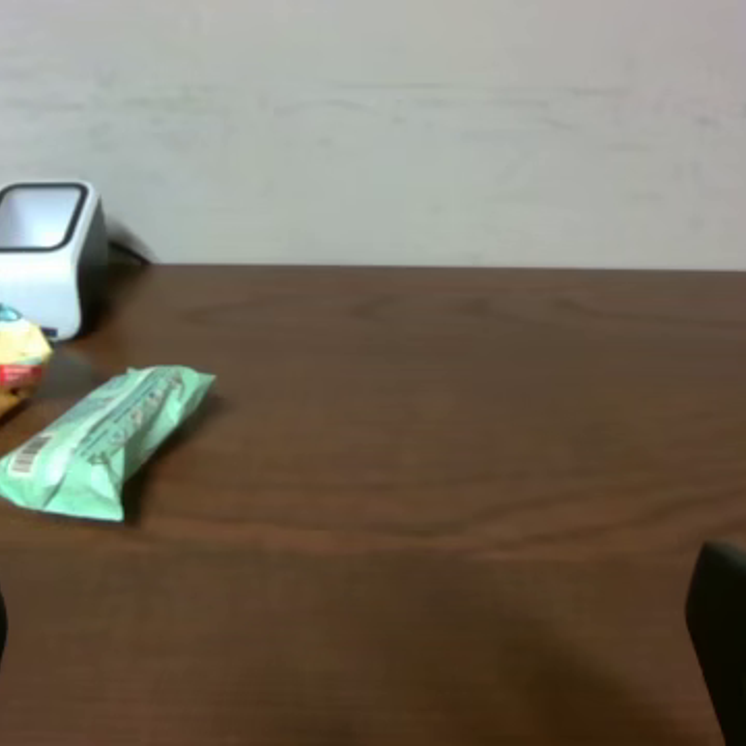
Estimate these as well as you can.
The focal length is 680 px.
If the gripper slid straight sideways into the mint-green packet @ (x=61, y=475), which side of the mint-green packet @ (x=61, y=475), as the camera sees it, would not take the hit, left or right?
left

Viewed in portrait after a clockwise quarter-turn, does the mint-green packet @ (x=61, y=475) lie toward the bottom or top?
top

